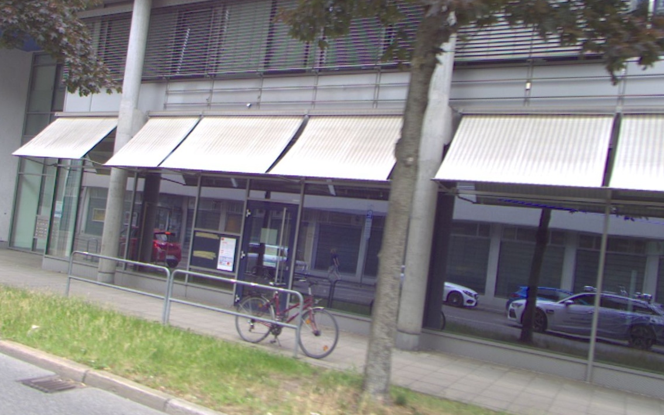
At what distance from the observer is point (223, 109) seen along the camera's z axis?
1293 centimetres

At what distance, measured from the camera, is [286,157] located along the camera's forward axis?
1295 centimetres

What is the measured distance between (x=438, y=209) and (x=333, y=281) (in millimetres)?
6543

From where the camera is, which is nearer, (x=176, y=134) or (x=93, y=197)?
(x=176, y=134)

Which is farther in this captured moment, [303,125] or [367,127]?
[303,125]

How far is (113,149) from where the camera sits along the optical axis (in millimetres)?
13295

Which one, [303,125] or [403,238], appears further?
[303,125]

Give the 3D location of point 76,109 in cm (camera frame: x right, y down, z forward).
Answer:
(-691, -256, 1520)

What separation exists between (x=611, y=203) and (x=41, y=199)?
1797cm

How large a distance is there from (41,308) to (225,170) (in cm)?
437

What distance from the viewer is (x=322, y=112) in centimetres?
1154

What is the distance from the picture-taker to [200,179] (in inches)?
511

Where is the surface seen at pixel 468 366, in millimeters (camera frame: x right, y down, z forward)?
(2106, 2392, 9102)

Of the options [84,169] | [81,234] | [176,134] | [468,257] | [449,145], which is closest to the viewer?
[449,145]

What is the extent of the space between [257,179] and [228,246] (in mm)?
1564

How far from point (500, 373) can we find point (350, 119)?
5.14 m

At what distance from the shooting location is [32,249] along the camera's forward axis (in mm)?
19479

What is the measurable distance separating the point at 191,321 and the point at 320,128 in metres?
4.26

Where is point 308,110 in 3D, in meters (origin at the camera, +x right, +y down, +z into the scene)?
(-0.49, -1.86, 11.72)

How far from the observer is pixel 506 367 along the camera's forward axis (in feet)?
31.1

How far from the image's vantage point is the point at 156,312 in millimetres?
10294

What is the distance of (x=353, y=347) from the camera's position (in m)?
9.38

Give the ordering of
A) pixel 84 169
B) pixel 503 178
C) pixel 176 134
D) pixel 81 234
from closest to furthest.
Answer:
pixel 503 178 → pixel 176 134 → pixel 84 169 → pixel 81 234
